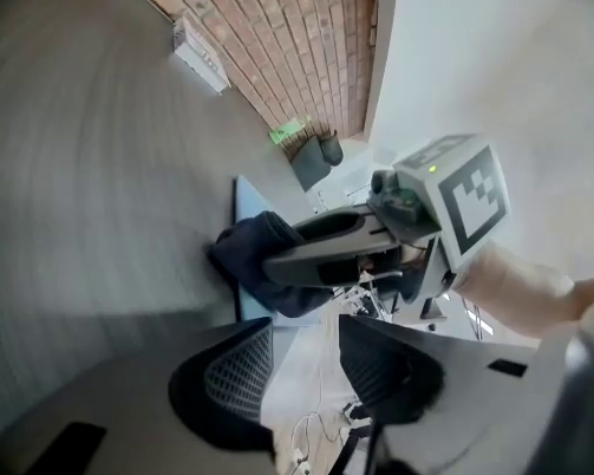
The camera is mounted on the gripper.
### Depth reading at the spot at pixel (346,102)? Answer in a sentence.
I'd estimate 0.968 m.

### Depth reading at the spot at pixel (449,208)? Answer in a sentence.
I'd estimate 0.083 m.

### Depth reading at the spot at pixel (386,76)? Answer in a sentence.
I'd estimate 0.657 m.

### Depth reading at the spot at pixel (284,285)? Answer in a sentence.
I'd estimate 0.142 m.

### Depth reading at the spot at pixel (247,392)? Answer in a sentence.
I'd estimate 0.069 m.

